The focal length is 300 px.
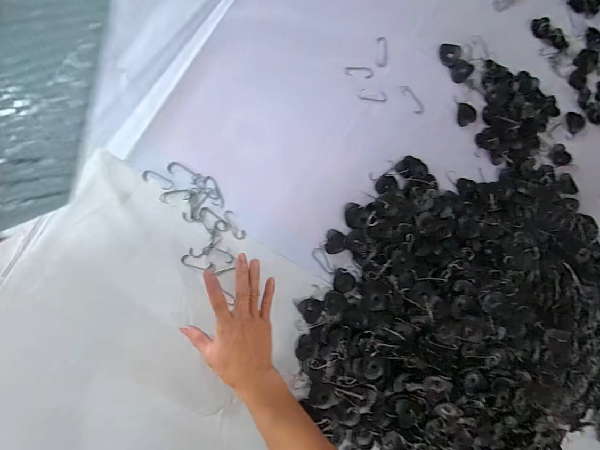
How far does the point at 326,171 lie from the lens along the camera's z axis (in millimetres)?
452

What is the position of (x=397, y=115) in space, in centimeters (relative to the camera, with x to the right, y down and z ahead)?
(15.1, -16.9, 46.8)

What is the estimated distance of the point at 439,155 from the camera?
0.482 metres

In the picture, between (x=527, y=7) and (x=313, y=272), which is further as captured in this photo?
(x=527, y=7)

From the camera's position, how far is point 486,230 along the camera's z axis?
464mm

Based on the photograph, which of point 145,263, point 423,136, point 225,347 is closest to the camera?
point 225,347

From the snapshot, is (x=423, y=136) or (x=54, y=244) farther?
(x=423, y=136)

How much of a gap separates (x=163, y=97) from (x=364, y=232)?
1.126 feet

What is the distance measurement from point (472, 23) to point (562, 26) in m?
0.164

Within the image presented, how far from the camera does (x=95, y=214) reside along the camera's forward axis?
1.326 ft

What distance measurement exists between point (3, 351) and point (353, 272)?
18.69 inches

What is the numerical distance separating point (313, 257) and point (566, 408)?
452mm

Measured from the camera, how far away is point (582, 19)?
1.719ft

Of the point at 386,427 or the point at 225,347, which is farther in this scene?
the point at 386,427

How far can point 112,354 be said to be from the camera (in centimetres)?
42.5

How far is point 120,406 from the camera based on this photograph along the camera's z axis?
1.380 ft

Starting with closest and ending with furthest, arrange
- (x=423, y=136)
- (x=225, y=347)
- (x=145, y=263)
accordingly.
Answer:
(x=225, y=347), (x=145, y=263), (x=423, y=136)

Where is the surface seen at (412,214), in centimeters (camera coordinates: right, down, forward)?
(16.6, -1.5, 44.8)

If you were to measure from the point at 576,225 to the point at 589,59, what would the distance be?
0.294m

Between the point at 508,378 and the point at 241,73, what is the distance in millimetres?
582

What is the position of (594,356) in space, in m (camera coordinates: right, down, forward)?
(0.437, 0.196, 0.451)

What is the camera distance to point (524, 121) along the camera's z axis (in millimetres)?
492

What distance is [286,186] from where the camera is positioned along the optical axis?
44.1 cm
